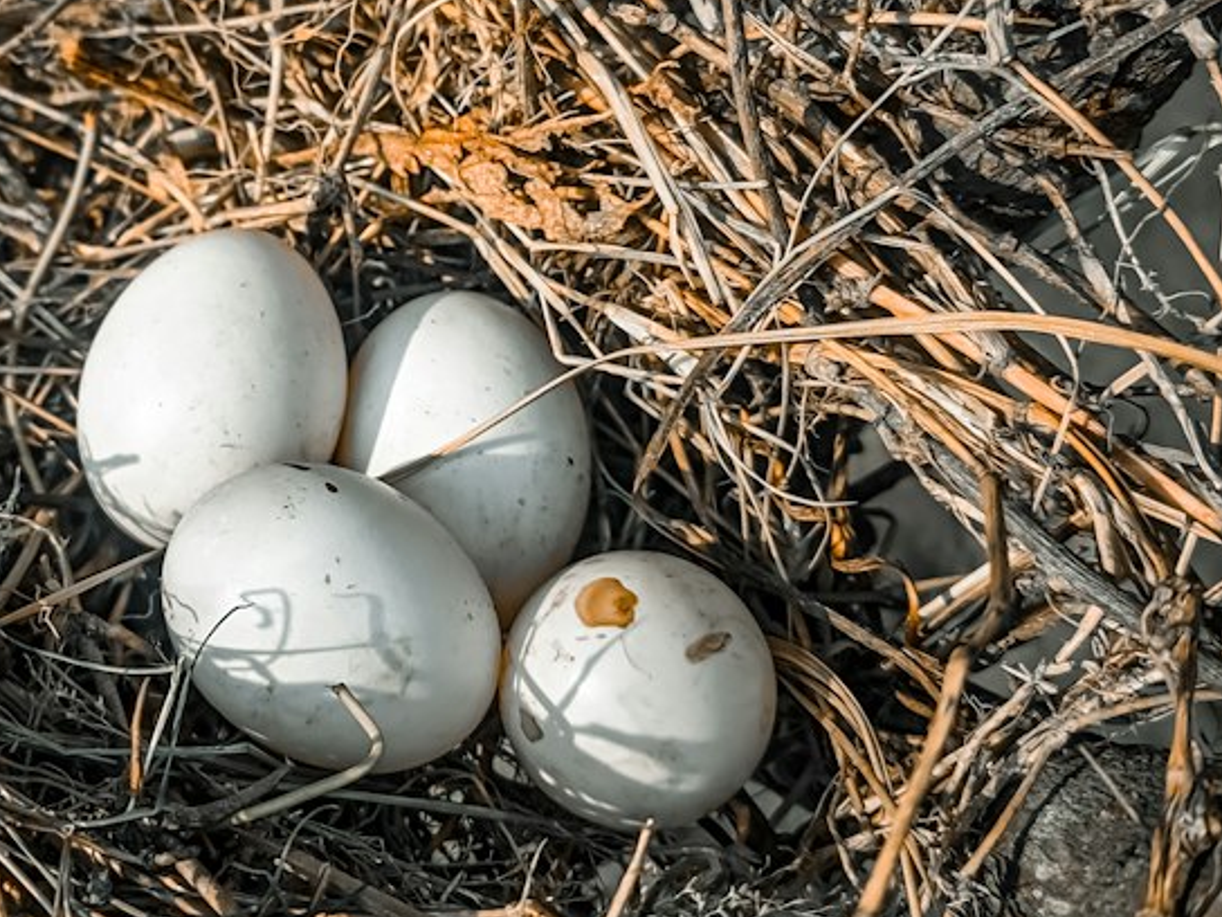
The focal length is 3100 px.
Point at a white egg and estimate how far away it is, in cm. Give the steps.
Pixel: (331, 616)
Opposite edges: (180, 527), (486, 711)
Span in pixels = √((486 - 180)² + (711 - 527)²) = 357 px
Real span ≈ 3.2 cm
Depth = focal length · real span / span in pixels = 3100 · 3.2 / 357 = 27.8 cm
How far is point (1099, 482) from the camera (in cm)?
26.4
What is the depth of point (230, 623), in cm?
27.6
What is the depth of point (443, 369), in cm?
29.2
